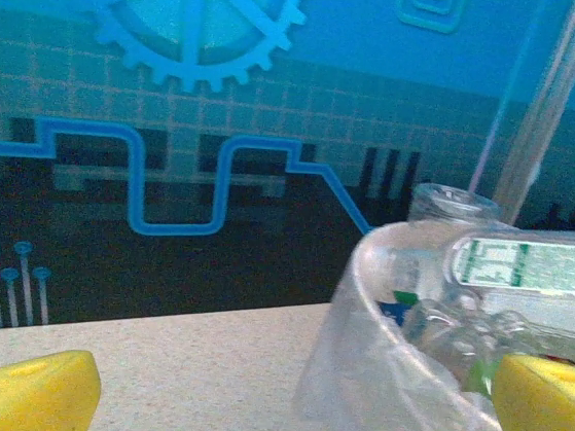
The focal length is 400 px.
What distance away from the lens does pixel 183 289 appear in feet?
2.035

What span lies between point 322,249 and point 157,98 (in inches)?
13.89

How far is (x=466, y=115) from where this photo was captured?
675mm

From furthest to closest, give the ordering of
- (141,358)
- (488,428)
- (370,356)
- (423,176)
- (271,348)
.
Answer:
1. (423,176)
2. (271,348)
3. (141,358)
4. (370,356)
5. (488,428)

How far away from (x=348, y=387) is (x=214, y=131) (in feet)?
1.389

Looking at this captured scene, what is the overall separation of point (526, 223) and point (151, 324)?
68.0cm

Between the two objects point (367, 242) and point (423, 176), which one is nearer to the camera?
point (367, 242)

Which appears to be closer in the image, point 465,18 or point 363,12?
point 363,12

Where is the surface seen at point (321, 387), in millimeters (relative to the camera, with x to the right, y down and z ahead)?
(18, 93, 212)

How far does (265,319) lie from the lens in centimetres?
66.4

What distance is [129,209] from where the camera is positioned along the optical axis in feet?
1.781

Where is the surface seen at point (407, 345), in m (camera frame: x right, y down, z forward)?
(0.055, 0.059, 0.181)

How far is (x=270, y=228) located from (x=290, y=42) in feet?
0.886

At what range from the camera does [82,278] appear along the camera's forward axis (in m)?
0.557

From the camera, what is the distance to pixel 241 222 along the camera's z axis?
2.001 feet

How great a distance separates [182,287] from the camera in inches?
24.36

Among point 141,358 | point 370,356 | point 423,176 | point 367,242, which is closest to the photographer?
point 370,356

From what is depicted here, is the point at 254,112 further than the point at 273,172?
No

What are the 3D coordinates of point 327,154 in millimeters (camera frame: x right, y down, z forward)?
(61, -92, 616)

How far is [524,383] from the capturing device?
0.080 metres

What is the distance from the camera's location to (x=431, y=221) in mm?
282

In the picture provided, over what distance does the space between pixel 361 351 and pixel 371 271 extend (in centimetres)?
9.1

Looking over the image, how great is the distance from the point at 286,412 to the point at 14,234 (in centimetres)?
41.1
